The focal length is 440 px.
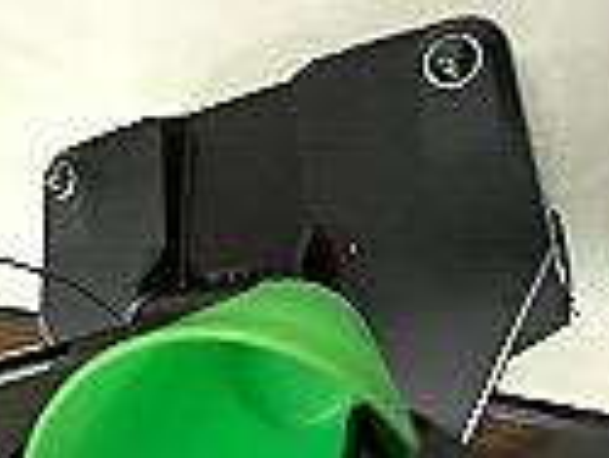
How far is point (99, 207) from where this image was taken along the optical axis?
0.613 meters

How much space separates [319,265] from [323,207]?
0.061 meters

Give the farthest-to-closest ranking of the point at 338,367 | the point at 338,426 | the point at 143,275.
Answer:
the point at 143,275 → the point at 338,426 → the point at 338,367

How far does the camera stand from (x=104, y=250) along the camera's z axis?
60.1 cm

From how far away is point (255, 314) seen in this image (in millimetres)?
123

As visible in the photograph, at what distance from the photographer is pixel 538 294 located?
1.248 ft

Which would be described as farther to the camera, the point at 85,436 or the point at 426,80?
the point at 426,80

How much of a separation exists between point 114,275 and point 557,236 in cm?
52.0

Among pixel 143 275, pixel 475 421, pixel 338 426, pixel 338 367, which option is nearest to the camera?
pixel 338 367

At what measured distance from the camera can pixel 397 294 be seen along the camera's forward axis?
418mm

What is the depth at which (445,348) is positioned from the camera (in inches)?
15.63

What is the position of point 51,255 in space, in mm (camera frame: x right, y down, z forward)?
(-366, 39, 647)

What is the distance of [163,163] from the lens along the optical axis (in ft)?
1.892

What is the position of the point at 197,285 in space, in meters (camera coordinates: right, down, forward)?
(-0.136, 0.072, 0.566)

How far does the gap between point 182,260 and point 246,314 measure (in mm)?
468

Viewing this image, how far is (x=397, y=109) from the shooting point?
438 millimetres

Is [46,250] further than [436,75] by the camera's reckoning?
Yes

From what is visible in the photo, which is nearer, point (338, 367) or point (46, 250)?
point (338, 367)

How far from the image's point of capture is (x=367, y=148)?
445 millimetres

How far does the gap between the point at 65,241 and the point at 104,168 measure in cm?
12.2

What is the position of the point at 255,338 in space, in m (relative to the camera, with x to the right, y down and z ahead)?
(-0.011, 0.026, 0.104)

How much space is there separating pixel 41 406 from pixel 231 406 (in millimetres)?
121

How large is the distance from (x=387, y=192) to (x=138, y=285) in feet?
1.107
